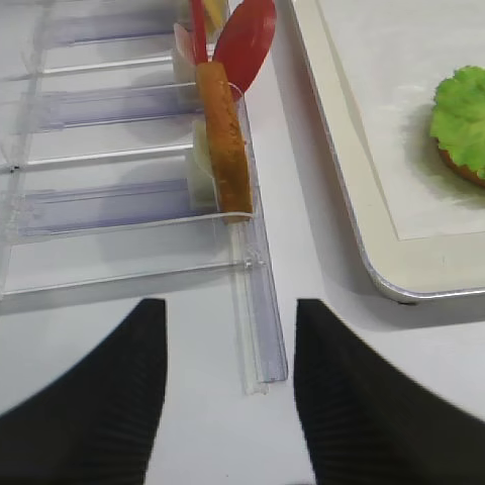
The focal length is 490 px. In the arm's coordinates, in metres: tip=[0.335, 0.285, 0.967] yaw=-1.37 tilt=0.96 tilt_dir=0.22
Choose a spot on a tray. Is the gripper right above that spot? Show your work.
Tray: pixel (372, 219)
Spot straight below the gripper: (237, 449)
Gap right in the image ≈ 0.092 m
Gap up in the image ≈ 0.140 m
Image right, in the arm's axes = (cos(yaw), sin(yaw)) = (cos(-1.37), sin(-1.37)) = (0.199, -0.980)
Image up, in the arm's axes = (-sin(yaw), cos(yaw)) = (0.980, 0.199)
Move = gap right · image right + gap up · image up = 0.092 · (0.199, -0.980) + 0.140 · (0.980, 0.199) = (0.156, -0.062) m
New position = tip + move = (0.335, 0.285) + (0.156, -0.062) = (0.491, 0.223) m
Distance to move = √(0.156² + (-0.062)²) = 0.168 m
Lined up (within 0.02 m)? 0.168 ≥ 0.02, so no
